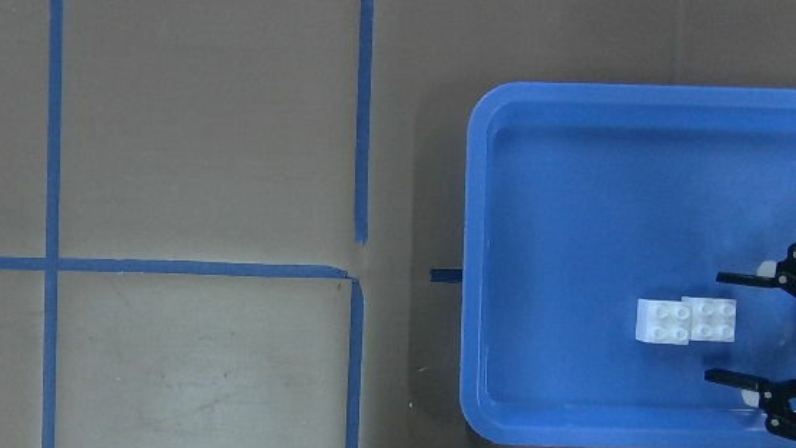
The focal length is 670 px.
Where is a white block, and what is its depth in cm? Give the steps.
Location: (663, 321)
Edges: (638, 320), (689, 323)
Size in the image = sqrt((689 - 638)^2 + (323 - 320)^2) = 51 px
Physical size ≈ 3.6 cm
Distance from the camera = focal length * physical size / size in the image = 670 * 3.6 / 51 = 47.3 cm
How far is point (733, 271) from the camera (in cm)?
51.2
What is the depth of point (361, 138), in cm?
50.3
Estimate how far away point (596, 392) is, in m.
0.523
